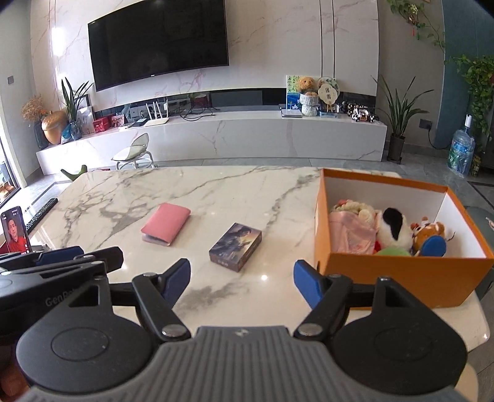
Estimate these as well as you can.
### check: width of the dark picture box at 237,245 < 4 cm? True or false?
False.

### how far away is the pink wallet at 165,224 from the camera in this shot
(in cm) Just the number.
44.7

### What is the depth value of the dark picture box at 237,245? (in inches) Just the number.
15.2

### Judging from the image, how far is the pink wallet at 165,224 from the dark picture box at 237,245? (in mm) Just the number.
161

